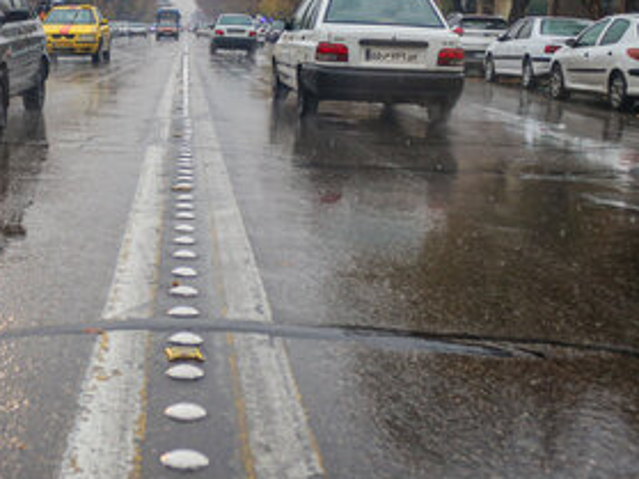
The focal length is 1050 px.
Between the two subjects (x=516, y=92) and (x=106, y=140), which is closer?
(x=106, y=140)

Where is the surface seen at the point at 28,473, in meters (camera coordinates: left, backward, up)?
(0.72, -2.59, -0.58)

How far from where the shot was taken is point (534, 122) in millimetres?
14081

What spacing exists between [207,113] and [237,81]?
8.23m

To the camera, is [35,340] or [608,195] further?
[608,195]

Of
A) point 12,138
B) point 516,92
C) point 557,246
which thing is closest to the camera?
point 557,246

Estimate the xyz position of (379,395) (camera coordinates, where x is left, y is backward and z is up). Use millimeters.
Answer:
(-173, -3304, -468)

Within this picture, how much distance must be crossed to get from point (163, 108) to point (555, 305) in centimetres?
988

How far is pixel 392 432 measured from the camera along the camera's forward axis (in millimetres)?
3025

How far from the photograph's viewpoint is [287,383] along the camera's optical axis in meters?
3.34

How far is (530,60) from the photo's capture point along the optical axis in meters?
22.9

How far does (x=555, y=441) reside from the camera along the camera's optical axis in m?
3.04

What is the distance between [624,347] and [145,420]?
1868 millimetres

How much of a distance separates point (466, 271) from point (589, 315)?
78 cm

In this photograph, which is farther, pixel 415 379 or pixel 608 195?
pixel 608 195

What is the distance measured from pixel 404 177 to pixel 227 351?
186 inches

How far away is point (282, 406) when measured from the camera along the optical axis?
3.15 meters

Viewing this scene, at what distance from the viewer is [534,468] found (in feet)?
9.35

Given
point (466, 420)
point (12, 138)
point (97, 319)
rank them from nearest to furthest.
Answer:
point (466, 420), point (97, 319), point (12, 138)

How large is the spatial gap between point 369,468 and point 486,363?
103 centimetres

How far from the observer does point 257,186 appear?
7388 millimetres

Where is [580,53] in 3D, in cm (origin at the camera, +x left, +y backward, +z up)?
(-437, -1845, 317)

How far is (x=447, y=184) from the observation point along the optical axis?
311 inches
